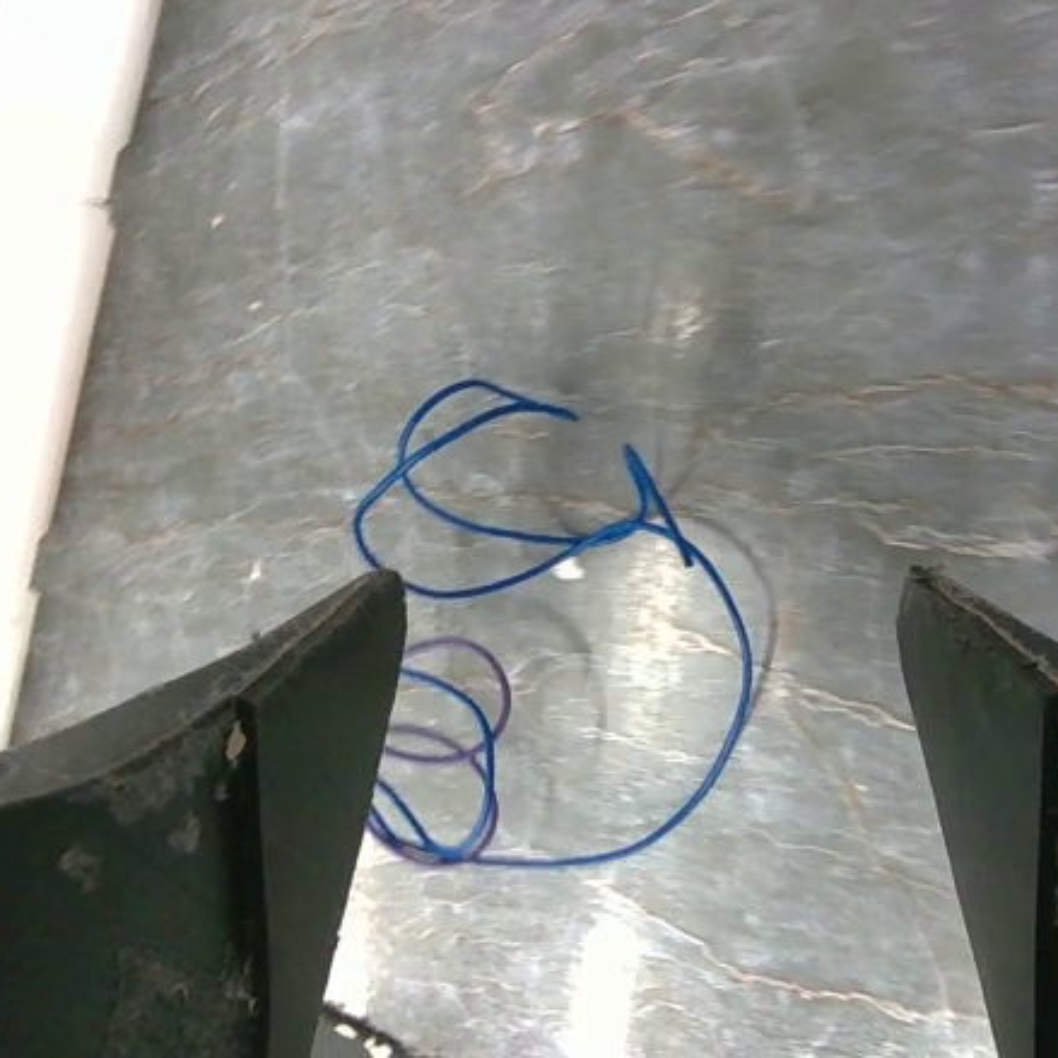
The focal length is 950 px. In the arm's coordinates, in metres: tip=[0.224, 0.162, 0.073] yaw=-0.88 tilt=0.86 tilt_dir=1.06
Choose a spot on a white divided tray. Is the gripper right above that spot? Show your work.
White divided tray: pixel (20, 68)
Spot straight below the gripper: (758, 539)
Error right in the picture ≈ -0.160 m
Error up in the picture ≈ 0.106 m
Picture right, in the arm's axes = (cos(yaw), sin(yaw)) = (cos(-0.88), sin(-0.88)) = (0.637, -0.771)
Picture up, in the arm's axes = (-sin(yaw), cos(yaw)) = (0.771, 0.637)
Move = error right × picture right + error up × picture up = -0.160 × (0.637, -0.771) + 0.106 × (0.771, 0.637) = (-0.020, 0.191) m
Target = tip + move = (0.224, 0.162) + (-0.020, 0.191) = (0.204, 0.353) m
Distance to move = √((-0.020)² + 0.191²) = 0.192 m
Lined up (within 0.02 m)? 0.192 ≥ 0.02, so no
